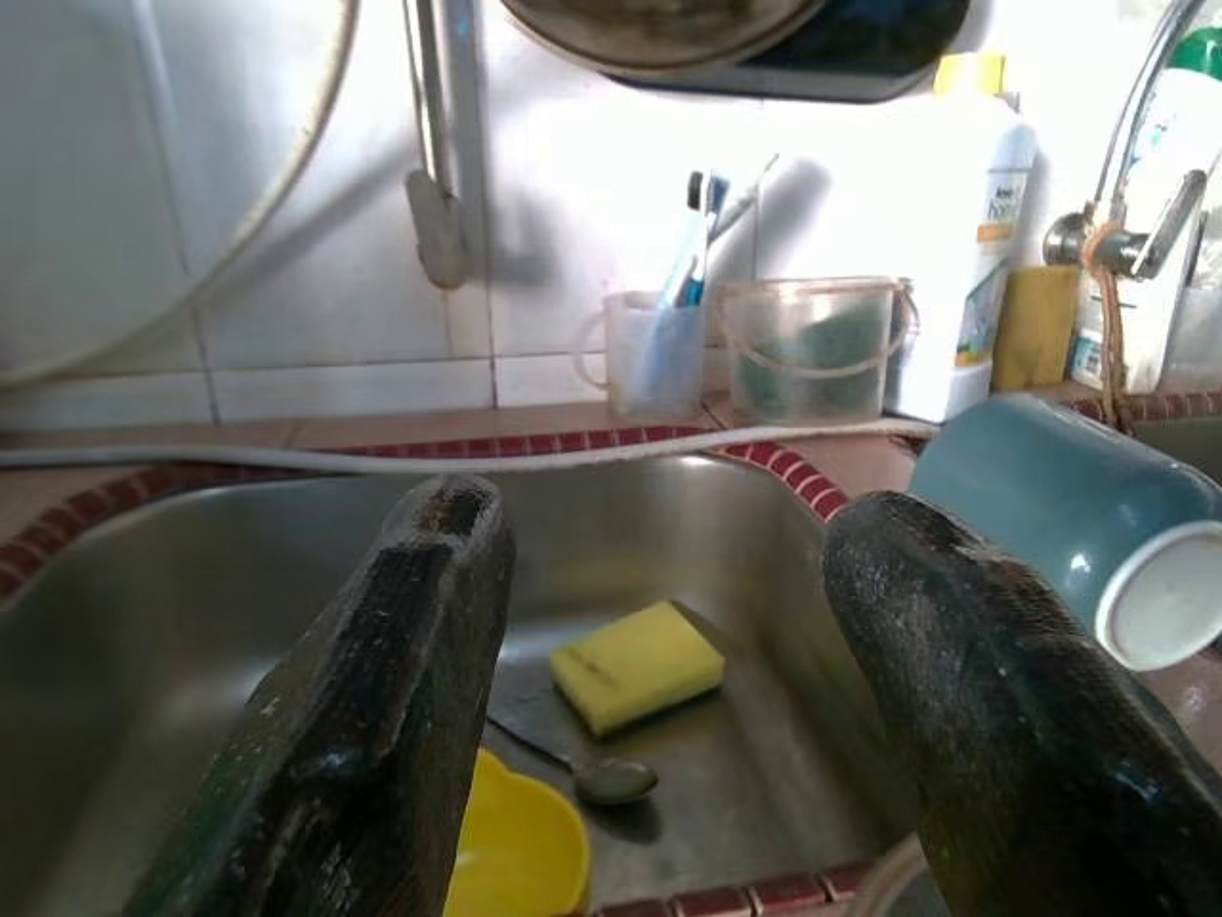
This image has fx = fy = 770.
Q: What's the distance from my viewpoint to the bowl at [524, 845], in inches? Answer in a sentence.
A: I'd say 13 inches.
Q: What's the distance from my viewpoint to the yellow sponge at [638, 667], in inches? Answer in a sentence.
A: I'd say 19 inches.
Q: Okay, and how long is the yellow sponge at [638, 667], in inches? Tell me briefly.
A: around 4 inches
Q: Does a 1 inch opening suffice to grasp the yellow sponge at [638, 667] across its width? Write 1 for yes and 0 for no.
A: 0
